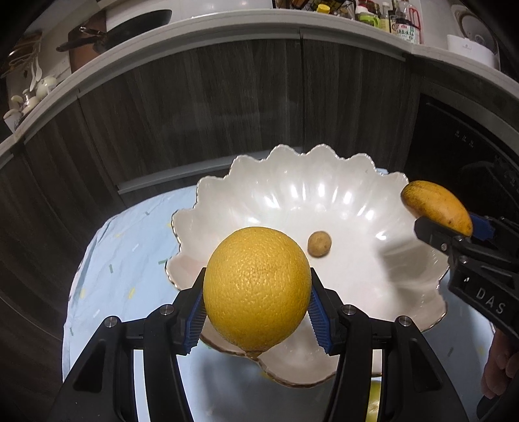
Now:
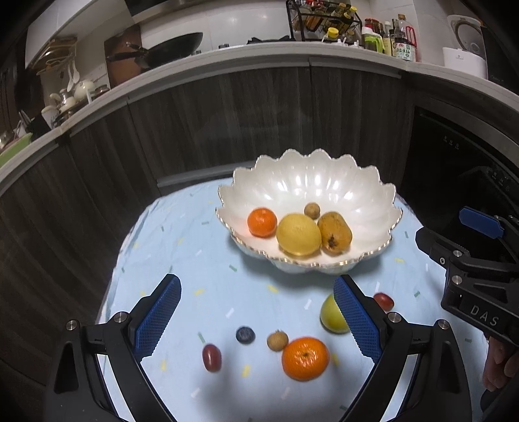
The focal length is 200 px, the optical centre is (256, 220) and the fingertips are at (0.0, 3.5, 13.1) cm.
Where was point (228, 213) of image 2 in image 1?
[185, 260]
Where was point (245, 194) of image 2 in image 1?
[215, 218]
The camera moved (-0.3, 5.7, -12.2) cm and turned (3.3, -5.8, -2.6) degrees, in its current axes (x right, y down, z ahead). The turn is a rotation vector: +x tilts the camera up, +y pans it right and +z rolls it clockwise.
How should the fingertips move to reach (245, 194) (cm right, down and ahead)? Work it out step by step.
Match in image 1: (215, 218)
Lens distortion: small
Without the rotation = (215, 218) rotated by (-3.3, 5.8, 2.6) degrees = (236, 228)
Disparity in y = 228 - 194 = 34 px
Pixels from centre = 228 - 220 = 8 px
Depth = (focal length · move down - pixels from centre · move ahead) / disparity = (200 · 5.7 - 8 · (-12.2)) / 34 = (1140 - (-97.6)) / 34 = 1237.6 / 34 = 36.4 cm
Right of the camera ≈ -2.2 cm
Down from the camera ≈ -4.8 cm
From the fingertips = (right, down, depth) - fingertips = (-2.2, -4.8, 36.4) - (0.0, 3.5, 13.1) = (-2.2, -8.3, 23.3) cm
Is that point where the fingertips would close? no
